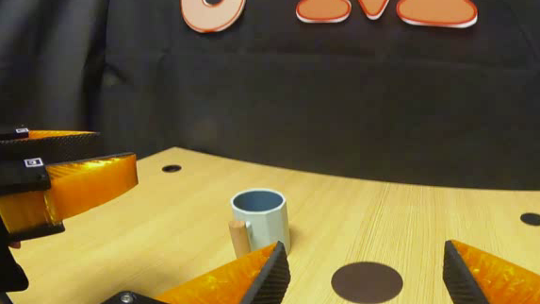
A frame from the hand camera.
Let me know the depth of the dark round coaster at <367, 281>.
303mm.
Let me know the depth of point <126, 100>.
931mm.
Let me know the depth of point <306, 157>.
634mm.
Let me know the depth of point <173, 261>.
360mm.
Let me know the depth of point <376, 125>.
520mm.
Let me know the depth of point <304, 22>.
521mm.
